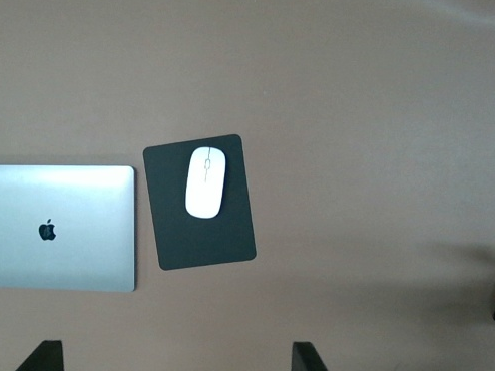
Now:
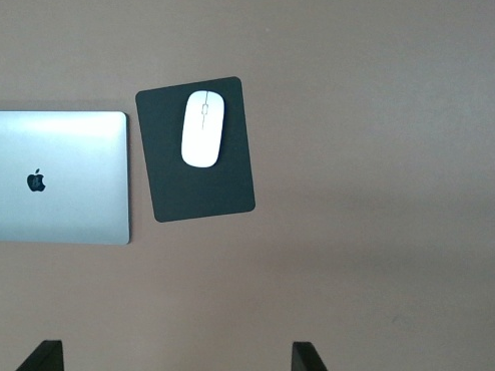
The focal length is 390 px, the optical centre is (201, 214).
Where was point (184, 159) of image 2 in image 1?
[188, 211]
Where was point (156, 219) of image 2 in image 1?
[161, 267]
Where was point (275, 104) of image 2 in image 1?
[273, 159]
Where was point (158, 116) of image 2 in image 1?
[164, 170]
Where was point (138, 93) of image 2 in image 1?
[146, 149]
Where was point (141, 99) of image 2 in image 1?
[148, 155]
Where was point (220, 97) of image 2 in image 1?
[222, 153]
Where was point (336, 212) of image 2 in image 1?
[334, 260]
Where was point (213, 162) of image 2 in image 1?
[216, 213]
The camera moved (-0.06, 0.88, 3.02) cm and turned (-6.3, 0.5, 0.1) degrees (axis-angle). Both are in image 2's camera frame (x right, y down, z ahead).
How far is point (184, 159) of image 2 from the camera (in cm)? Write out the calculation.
In image 1: (188, 211)
Lens distortion: small
Without the rotation = (188, 211) rotated by (6.3, -0.5, -0.1) degrees = (184, 168)
Parallax in y = 168 − 159 = 9 px, too small to triangulate
Estimated depth ≈ 59.7 cm
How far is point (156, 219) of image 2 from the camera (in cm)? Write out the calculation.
In image 1: (161, 267)
Lens distortion: small
Without the rotation = (161, 267) rotated by (6.3, -0.5, -0.1) degrees = (158, 224)
Parallax in y = 224 − 219 = 5 px, too small to triangulate
Estimated depth ≈ 63.3 cm
